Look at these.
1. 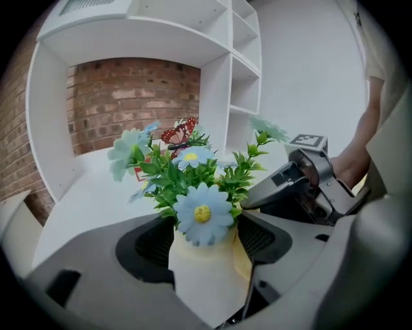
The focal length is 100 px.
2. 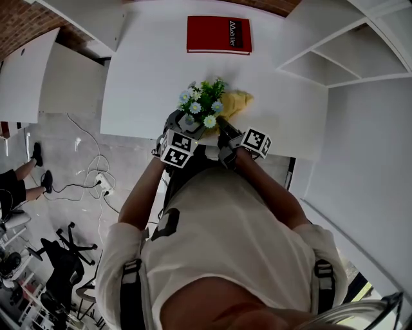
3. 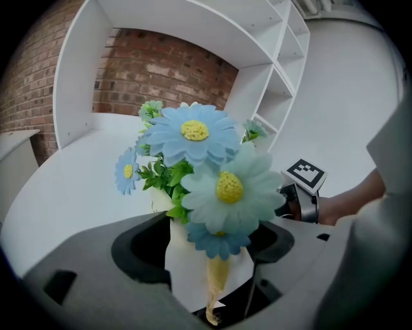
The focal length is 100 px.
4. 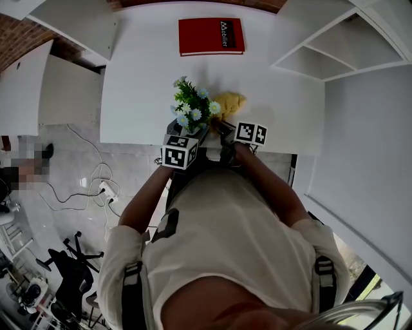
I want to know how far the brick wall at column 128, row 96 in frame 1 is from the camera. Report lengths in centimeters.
35
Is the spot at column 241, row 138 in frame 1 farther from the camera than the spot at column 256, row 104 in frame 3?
Yes.
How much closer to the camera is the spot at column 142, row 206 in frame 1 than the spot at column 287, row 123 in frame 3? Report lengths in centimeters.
30
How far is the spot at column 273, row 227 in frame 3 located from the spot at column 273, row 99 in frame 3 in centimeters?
75
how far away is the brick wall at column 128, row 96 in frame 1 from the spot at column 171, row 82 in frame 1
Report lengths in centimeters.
25
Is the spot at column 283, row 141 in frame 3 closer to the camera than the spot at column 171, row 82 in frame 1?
No.
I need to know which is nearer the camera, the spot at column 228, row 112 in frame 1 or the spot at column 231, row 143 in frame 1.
spot at column 228, row 112 in frame 1
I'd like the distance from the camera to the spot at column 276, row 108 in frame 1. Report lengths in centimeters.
48
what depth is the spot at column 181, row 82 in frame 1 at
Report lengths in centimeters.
48
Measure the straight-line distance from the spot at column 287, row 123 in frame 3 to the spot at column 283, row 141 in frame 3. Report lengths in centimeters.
12
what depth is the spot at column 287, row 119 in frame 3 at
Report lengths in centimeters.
49
